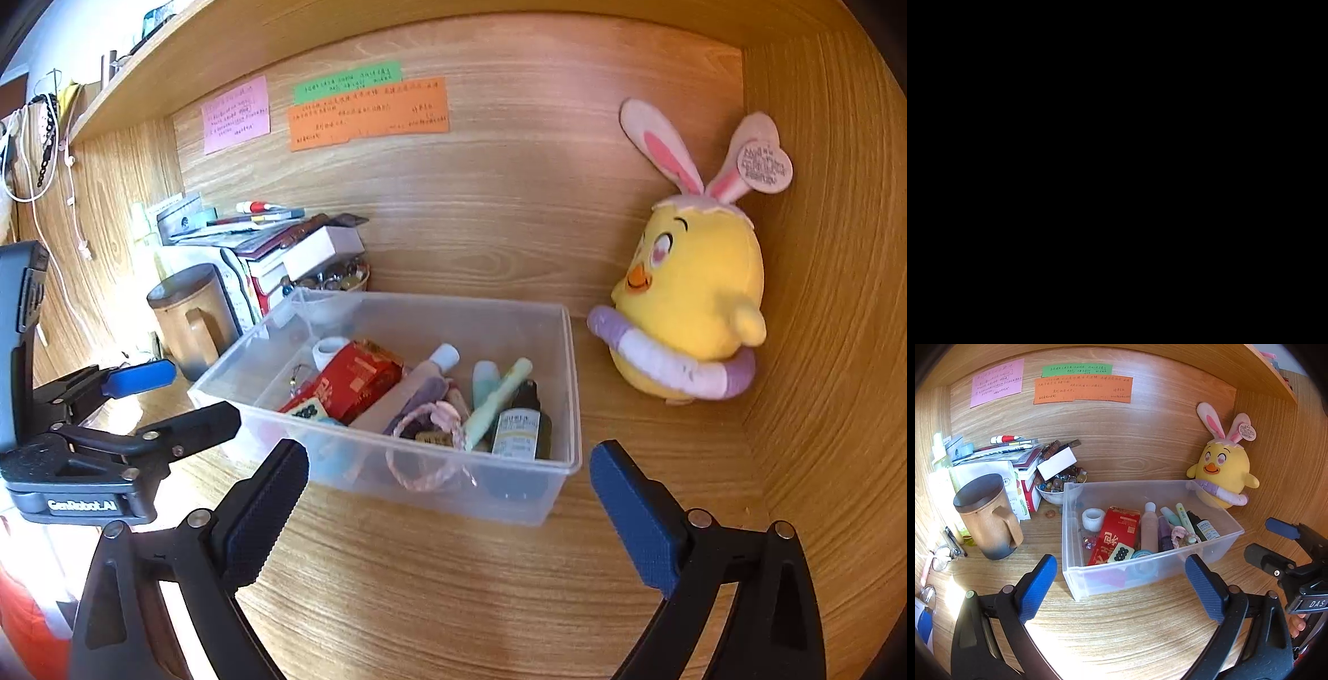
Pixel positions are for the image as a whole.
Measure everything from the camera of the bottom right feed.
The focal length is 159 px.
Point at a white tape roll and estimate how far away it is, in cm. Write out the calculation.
Pixel: (1092, 520)
Endpoints: (1081, 516), (1103, 522)
Span in the image = √((1103 - 1081)² + (522 - 516)²) = 23 px
True span ≈ 3.7 cm
Distance = focal length · true span / span in the image = 159 · 3.7 / 23 = 25.6 cm
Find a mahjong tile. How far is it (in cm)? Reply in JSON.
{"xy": [1122, 553], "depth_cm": 20.2}
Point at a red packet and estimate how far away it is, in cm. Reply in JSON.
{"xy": [1115, 534], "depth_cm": 23.7}
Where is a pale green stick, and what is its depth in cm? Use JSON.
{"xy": [1183, 516], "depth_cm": 28.3}
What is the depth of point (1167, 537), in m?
0.23
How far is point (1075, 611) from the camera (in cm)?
16.0
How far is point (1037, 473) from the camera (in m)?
0.28
